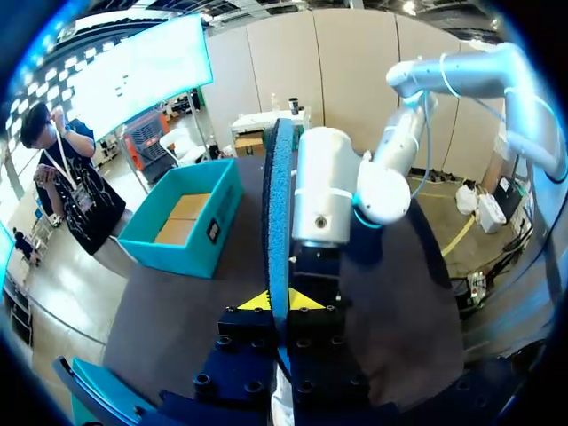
which is nearer, pixel (358, 169) or pixel (412, 161)
Tell me briefly. Answer: Pixel (358, 169), by the look of it.
How far from the camera would you say pixel (227, 66) is? Tell me briefly. Answer: Somewhere near 164.3 centimetres.
How far does pixel (280, 86) lie from the point of view of this shot? Answer in a sentence. Answer: It's about 171.9 centimetres away.
